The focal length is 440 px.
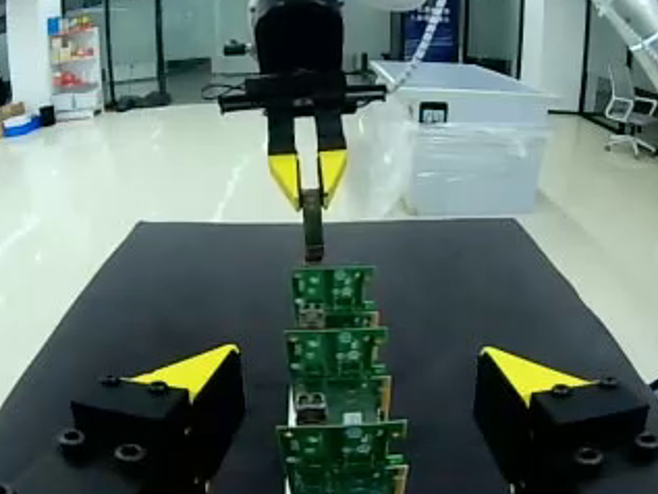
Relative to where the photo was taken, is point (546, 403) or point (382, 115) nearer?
point (546, 403)

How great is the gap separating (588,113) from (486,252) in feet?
18.024

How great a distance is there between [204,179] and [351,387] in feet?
10.446

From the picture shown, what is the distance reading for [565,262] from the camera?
85.38 inches

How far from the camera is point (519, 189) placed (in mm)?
2526

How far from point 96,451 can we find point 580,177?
3988mm

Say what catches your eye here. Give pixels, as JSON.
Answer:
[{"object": "module", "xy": [312, 231]}]

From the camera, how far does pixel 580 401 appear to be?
0.071 meters

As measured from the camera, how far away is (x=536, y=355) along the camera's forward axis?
444mm

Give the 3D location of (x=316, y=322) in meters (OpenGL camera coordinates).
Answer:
(-0.008, -0.049, -0.278)

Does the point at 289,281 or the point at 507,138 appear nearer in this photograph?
the point at 289,281

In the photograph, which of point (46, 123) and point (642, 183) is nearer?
point (642, 183)

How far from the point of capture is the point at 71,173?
3450 mm

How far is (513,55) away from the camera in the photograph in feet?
16.049

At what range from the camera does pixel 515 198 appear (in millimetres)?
2553

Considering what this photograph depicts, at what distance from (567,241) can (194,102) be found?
4.885 m

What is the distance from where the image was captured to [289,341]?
0.277 m

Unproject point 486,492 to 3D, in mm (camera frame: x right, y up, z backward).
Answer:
(122, -207, -303)
